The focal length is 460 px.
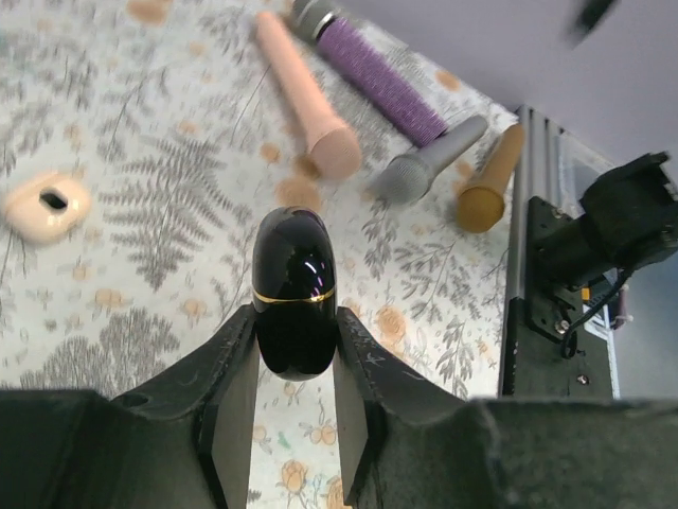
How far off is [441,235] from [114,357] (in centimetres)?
33.6

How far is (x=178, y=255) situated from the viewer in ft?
1.12

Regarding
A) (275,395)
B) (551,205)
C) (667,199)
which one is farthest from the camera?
(551,205)

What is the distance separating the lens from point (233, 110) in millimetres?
447

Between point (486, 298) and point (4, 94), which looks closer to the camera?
point (4, 94)

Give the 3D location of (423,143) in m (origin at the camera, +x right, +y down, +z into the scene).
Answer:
(0.096, -0.128, 0.538)

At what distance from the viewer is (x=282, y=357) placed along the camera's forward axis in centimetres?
11.9

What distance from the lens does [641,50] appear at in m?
0.65

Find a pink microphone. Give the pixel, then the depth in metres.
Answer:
(307, 94), 0.459 metres

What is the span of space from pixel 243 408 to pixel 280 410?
0.742 ft

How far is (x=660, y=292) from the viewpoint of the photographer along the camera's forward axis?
619mm

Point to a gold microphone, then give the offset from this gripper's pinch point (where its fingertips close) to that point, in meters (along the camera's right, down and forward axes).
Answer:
[492,186], offset (0.175, -0.092, 0.348)

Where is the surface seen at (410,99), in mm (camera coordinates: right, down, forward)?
(81, -180, 537)

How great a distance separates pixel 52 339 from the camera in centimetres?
27.2

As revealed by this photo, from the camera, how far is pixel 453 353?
0.41 m

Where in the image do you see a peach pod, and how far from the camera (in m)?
[47, 205], 0.290 m

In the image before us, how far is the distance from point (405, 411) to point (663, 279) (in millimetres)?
709

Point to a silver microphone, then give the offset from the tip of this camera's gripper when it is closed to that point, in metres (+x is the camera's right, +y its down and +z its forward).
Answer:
(428,169), offset (0.101, -0.104, 0.310)

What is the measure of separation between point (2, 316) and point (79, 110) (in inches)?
7.45

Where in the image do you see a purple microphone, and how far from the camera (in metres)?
(375, 69), 0.537 metres

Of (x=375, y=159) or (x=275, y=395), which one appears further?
(x=375, y=159)

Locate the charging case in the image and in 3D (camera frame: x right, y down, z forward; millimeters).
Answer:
(296, 279), at (-11, 6, 112)

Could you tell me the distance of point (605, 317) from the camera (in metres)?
0.54
